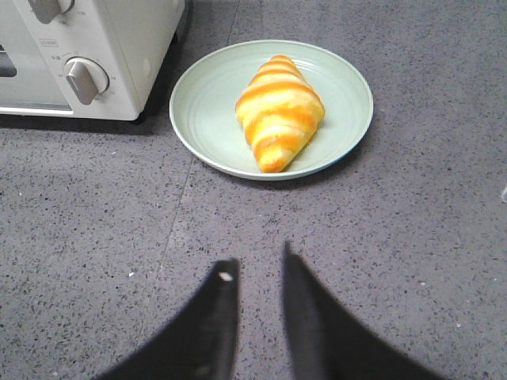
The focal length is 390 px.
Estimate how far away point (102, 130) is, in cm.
40.2
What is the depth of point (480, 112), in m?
0.398
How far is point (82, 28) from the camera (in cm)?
29.4
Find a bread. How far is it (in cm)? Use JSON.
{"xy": [280, 111], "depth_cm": 34.4}
